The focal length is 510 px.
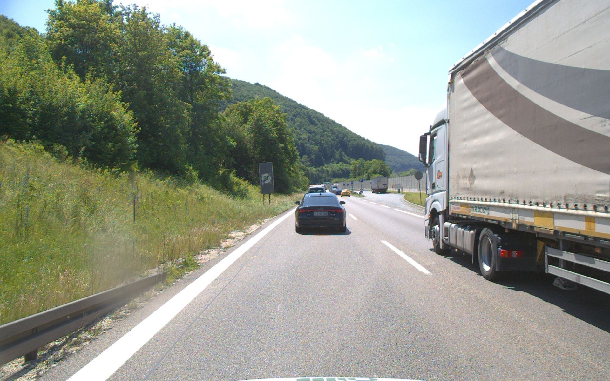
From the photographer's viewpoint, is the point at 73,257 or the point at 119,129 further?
the point at 119,129

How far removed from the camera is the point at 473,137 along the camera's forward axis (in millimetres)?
9757

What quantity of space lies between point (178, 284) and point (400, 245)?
25.0 feet

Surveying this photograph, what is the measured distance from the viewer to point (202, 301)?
23.5ft

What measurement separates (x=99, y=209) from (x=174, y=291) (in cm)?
810

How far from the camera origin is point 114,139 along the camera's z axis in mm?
27790

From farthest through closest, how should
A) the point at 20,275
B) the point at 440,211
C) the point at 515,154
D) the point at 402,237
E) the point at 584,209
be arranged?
the point at 402,237
the point at 440,211
the point at 20,275
the point at 515,154
the point at 584,209

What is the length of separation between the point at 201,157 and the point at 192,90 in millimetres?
6699

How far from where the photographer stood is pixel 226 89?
5108 centimetres

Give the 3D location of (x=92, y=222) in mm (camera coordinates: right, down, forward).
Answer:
(-5679, 864, 13418)

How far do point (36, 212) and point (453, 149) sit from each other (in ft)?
32.6

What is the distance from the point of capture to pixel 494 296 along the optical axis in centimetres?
767

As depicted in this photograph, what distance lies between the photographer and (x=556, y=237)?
6751 millimetres

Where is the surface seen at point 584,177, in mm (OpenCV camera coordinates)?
(3209, -114, 6002)

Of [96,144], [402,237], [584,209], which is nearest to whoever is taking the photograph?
[584,209]

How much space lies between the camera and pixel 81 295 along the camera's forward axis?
610cm

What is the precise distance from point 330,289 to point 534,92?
13.5 ft

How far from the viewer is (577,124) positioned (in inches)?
242

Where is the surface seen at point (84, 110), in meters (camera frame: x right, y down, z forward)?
(-11.76, -3.81, 26.81)

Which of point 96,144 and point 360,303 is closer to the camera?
point 360,303

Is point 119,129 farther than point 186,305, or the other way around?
point 119,129

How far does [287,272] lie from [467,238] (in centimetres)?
368

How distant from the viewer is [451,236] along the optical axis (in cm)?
1139
